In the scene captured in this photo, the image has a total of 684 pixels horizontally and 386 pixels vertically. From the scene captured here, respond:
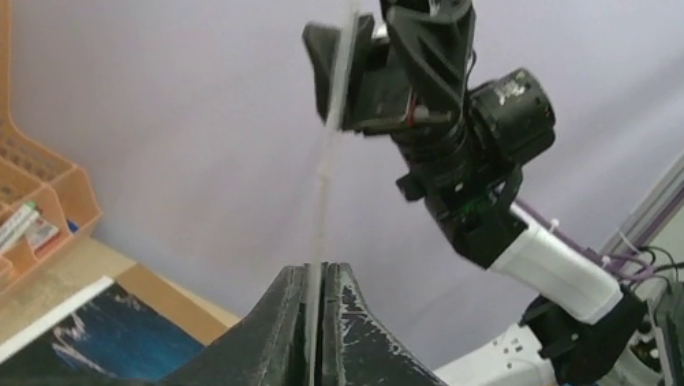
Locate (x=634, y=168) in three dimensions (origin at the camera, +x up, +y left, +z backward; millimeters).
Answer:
(35, -421, -835)

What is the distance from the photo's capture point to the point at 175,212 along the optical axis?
0.913 metres

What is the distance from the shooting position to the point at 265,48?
807mm

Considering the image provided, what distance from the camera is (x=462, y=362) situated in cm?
64.6

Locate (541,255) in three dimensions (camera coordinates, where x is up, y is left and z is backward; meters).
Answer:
(-0.056, -0.179, -0.524)

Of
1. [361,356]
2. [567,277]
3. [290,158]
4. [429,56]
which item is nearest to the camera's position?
[361,356]

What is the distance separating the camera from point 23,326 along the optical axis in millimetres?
698

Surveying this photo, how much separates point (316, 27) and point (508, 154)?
0.200 metres

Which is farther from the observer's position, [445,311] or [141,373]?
[445,311]

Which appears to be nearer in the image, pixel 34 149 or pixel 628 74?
pixel 628 74

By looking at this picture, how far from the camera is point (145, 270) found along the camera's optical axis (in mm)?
898

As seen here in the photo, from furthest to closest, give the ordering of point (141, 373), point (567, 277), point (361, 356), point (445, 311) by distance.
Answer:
point (445, 311) → point (141, 373) → point (567, 277) → point (361, 356)

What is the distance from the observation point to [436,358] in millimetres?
994

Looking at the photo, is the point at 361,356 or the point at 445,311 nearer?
the point at 361,356

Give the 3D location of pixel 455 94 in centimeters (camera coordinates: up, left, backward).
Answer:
(6.3, -7.2, -37.2)

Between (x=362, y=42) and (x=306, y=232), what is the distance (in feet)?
1.775

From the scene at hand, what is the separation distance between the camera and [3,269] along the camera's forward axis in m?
0.646

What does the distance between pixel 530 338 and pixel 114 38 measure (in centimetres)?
66.8

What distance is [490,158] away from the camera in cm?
46.9

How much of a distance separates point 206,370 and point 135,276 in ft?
2.781

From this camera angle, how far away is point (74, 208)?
86.0 cm

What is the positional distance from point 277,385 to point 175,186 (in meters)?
0.857

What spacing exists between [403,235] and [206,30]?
1.361 feet
